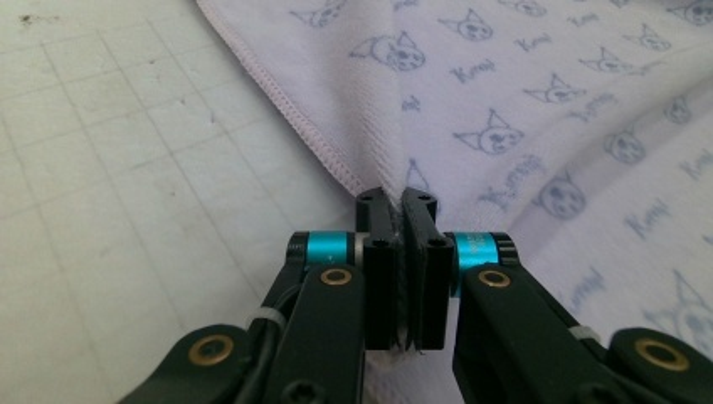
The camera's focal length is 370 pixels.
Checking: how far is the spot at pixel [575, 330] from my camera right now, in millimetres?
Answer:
62mm
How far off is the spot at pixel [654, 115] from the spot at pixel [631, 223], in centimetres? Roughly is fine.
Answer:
8cm
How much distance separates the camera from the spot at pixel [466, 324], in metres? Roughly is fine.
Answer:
0.07m
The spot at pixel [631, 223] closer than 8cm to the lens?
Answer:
No
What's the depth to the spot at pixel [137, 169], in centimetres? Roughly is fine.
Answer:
12cm
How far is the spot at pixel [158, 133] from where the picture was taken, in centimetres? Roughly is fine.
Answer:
13cm
